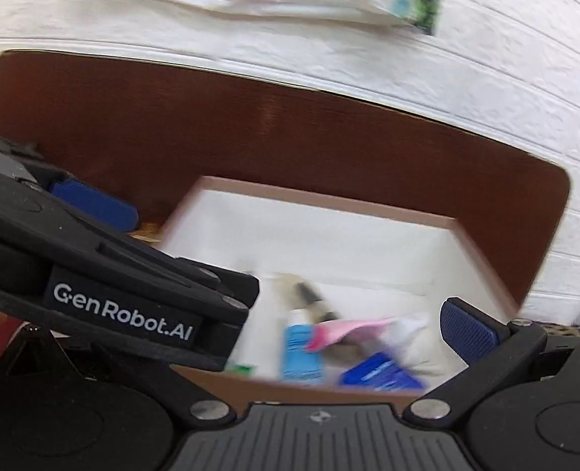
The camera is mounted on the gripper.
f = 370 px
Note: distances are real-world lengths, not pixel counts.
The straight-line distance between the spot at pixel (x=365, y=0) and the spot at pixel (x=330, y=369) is 364 millimetres.
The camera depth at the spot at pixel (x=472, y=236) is 434 millimetres.
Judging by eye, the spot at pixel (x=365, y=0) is 324 millimetres from the camera.
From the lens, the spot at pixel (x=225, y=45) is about 396 millimetres away.
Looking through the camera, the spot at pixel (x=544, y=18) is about 345 millimetres away.
